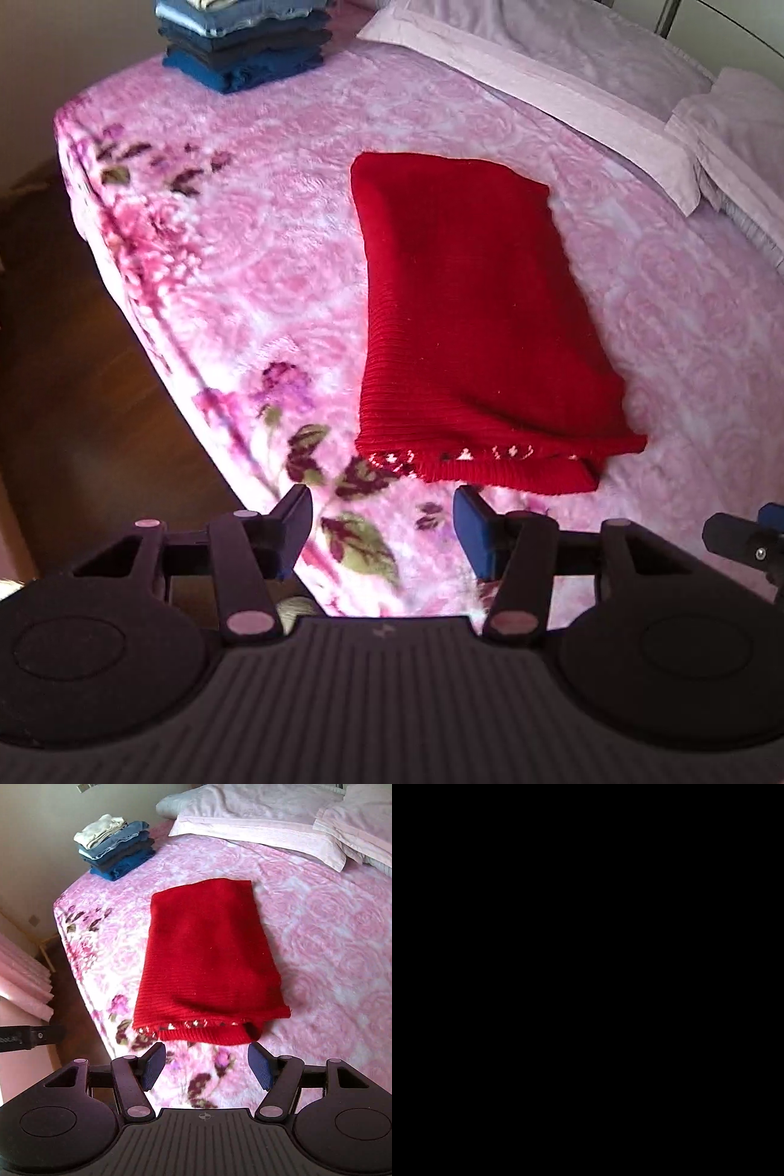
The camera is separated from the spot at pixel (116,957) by 58.5 centimeters.
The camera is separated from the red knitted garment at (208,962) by 43.4 centimeters.
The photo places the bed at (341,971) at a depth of 40.1 centimeters.
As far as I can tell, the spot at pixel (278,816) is 56.6 centimeters from the camera.
